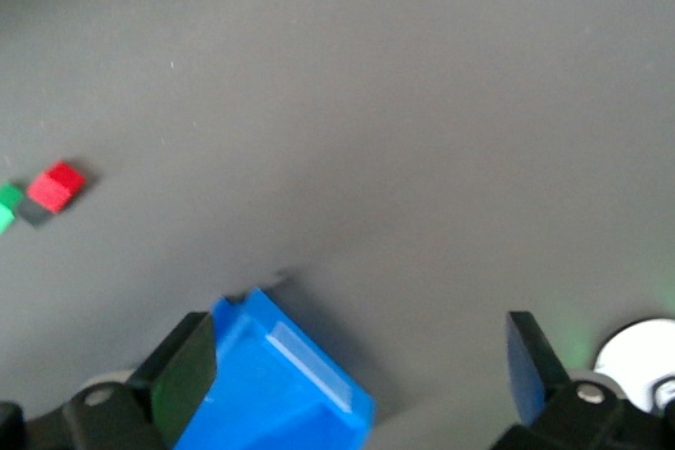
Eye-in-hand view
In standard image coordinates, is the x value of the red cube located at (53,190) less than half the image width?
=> Yes
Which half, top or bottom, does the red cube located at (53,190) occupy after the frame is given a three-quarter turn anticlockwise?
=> Top
